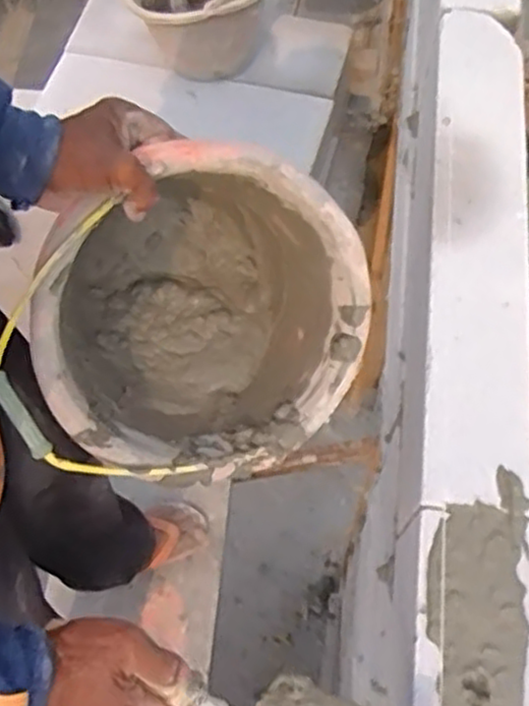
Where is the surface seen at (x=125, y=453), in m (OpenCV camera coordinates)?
(-0.118, 0.085, 0.621)

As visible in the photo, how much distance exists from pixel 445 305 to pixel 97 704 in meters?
0.464

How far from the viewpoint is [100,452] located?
2.000 ft

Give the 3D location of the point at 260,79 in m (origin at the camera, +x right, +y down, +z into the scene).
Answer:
(-0.008, -0.590, 1.524)

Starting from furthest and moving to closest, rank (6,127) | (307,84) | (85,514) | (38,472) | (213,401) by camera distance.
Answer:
(307,84)
(85,514)
(38,472)
(213,401)
(6,127)

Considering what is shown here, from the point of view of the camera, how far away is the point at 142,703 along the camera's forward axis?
1.635 ft

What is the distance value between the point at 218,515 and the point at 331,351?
774 mm

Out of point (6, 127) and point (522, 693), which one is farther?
point (522, 693)

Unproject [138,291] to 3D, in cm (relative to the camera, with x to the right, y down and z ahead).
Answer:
(-13.2, -6.5, 75.3)

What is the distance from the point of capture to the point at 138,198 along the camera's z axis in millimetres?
529

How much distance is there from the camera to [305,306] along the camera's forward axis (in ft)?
2.341

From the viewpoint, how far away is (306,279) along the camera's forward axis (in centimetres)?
70.2

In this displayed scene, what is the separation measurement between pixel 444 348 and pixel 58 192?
388 mm

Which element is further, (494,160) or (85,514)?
(85,514)

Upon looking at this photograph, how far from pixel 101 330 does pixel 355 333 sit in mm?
262

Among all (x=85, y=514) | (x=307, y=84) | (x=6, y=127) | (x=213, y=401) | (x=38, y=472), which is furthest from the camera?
(x=307, y=84)

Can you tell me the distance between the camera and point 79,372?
25.33 inches

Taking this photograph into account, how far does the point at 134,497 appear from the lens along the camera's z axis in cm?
133.2

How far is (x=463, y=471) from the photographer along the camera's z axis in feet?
2.117

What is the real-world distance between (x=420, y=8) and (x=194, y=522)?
1.043m

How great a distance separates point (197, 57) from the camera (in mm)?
1391

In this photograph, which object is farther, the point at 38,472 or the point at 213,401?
the point at 38,472

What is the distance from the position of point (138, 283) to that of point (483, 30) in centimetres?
53.3
